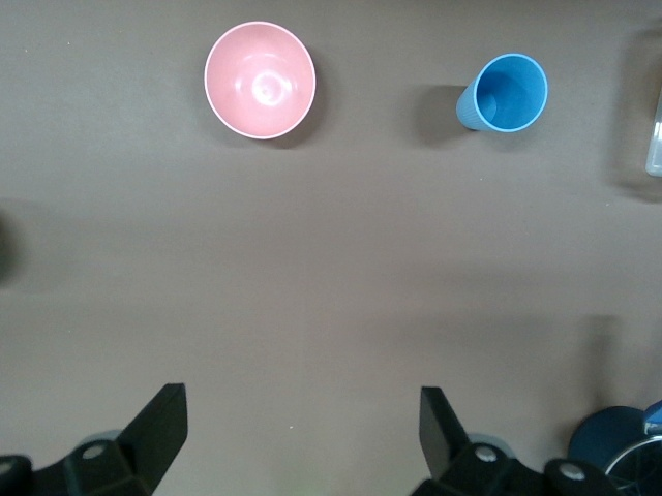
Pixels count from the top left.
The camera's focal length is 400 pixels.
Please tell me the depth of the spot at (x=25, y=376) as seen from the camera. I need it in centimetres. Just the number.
61
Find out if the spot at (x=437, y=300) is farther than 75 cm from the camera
No
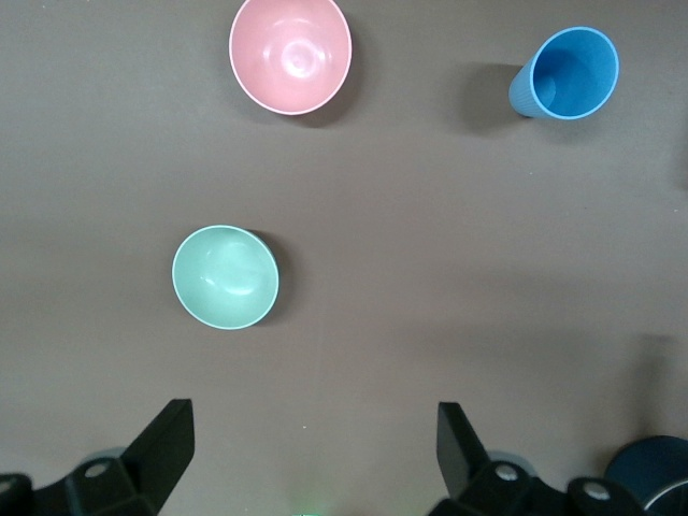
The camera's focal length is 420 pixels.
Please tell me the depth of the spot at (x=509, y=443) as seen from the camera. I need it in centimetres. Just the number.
61
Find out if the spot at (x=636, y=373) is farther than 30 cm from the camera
Yes
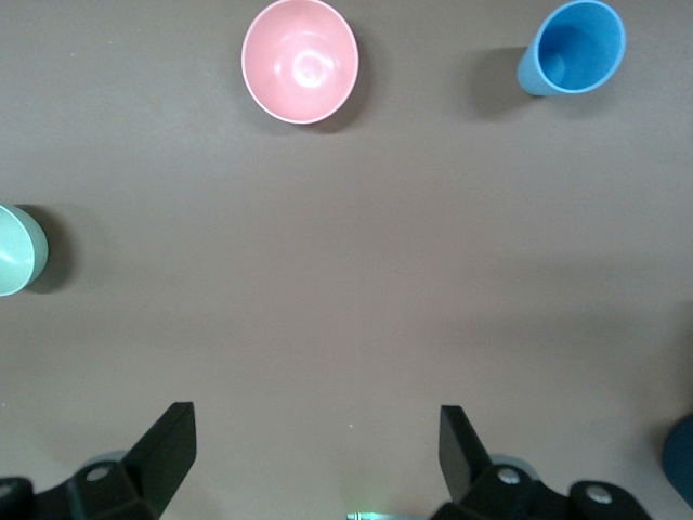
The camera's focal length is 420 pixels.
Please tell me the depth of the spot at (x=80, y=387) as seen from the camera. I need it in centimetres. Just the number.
67
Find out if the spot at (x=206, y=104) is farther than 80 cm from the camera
No
